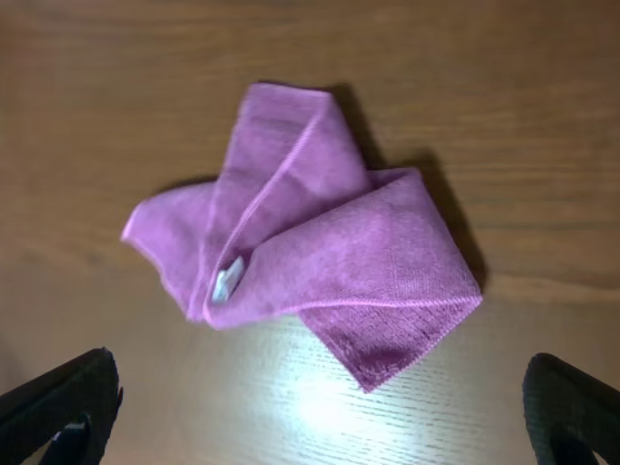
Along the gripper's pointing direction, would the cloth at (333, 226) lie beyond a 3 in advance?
yes

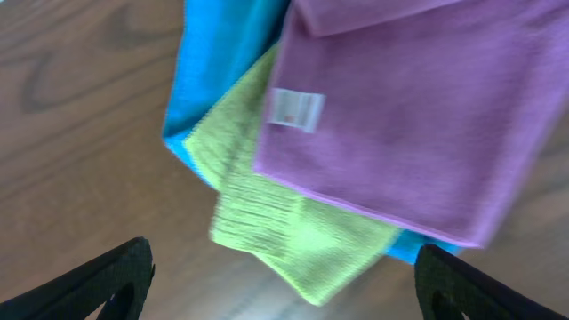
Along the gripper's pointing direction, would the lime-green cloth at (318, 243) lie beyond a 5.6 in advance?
no

